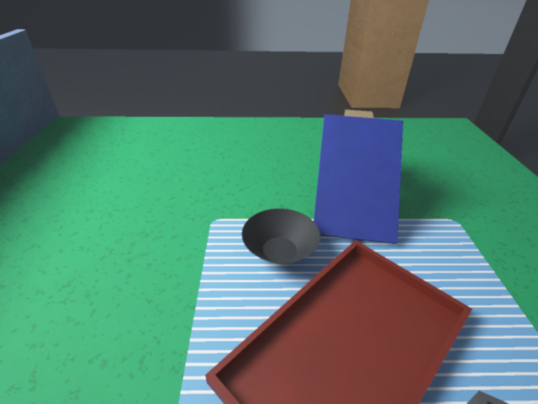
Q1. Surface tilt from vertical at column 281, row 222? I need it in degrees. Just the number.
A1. 43

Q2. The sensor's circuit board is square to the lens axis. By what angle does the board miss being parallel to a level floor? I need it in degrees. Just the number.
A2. 52

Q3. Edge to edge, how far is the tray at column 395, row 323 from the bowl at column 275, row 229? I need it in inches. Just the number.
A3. 1

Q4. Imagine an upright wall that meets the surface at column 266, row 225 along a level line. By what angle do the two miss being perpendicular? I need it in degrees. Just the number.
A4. 47

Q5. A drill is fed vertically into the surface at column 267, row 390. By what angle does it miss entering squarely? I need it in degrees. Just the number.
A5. 0

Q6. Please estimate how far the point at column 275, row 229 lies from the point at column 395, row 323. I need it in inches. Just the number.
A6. 9

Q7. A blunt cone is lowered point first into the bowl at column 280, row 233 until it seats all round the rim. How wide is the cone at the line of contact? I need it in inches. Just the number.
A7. 5

